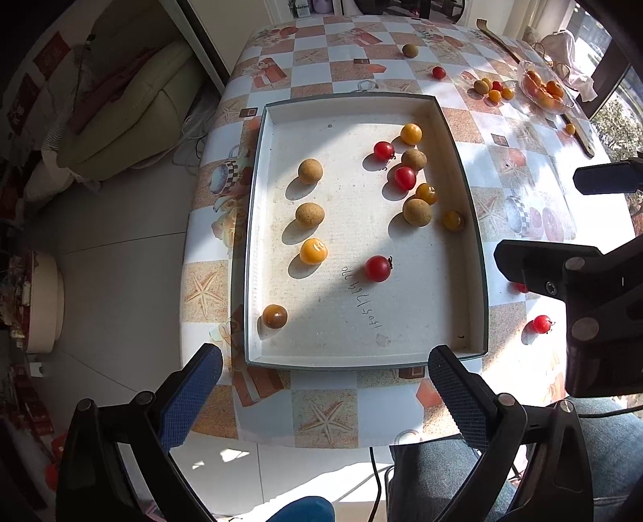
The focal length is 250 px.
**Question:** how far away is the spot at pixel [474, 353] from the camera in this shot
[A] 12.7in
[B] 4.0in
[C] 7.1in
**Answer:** C

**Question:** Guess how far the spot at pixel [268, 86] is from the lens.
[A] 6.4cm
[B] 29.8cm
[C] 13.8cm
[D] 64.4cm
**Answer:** B

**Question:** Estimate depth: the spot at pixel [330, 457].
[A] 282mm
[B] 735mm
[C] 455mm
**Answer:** B

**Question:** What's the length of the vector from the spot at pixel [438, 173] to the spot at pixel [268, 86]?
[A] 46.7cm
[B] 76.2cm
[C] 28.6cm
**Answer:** C

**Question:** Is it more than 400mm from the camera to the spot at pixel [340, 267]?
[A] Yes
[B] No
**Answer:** B

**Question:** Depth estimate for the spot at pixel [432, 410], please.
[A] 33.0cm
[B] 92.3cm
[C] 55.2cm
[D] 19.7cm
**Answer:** D

